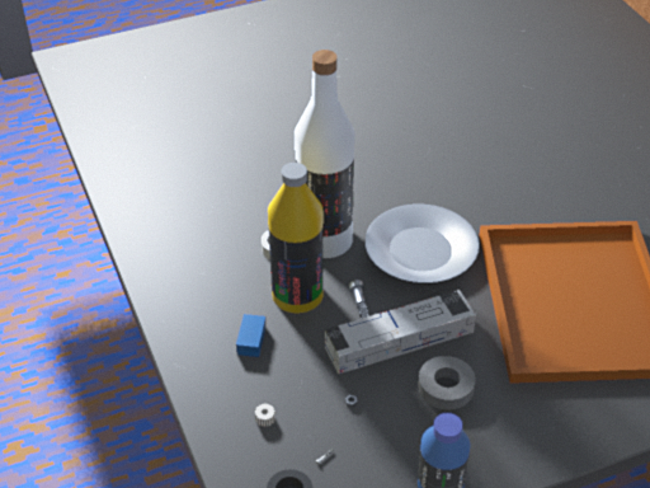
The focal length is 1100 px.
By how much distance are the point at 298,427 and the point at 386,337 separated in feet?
0.518

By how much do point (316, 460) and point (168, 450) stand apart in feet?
2.768

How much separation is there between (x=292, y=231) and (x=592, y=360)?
405mm

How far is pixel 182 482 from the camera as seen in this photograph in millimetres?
1990

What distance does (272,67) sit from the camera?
1829 millimetres

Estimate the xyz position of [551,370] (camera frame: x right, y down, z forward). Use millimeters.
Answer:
(275, 153, 1337)

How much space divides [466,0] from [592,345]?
82.0cm

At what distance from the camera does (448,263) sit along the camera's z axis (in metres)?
1.488

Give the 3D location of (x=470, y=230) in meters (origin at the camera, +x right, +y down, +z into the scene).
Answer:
(0.200, -0.018, 1.518)

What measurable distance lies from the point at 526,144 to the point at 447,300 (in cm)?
39.1

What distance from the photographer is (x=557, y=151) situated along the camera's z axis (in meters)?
1.668

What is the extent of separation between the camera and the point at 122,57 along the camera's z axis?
185.2 cm

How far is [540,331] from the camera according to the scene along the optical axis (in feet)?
4.604

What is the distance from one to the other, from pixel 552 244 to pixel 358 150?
336mm

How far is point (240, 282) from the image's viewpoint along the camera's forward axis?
1.471 meters

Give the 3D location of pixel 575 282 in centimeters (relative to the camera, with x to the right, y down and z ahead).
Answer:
(33.3, 5.1, 146.5)

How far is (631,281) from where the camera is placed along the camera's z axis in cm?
146.7

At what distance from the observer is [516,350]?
4.529 ft
